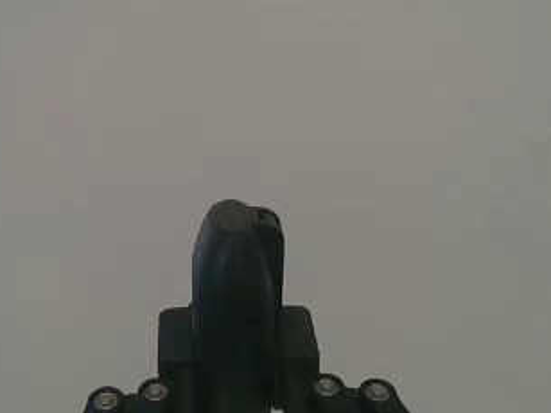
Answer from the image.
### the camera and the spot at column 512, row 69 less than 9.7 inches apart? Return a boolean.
false

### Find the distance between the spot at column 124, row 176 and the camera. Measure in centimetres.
45.5 centimetres

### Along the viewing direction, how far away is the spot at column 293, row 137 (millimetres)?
430 millimetres

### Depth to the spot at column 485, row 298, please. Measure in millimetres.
429 millimetres

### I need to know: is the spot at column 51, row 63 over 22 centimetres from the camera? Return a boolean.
true

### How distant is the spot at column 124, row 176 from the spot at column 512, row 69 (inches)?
9.5 inches

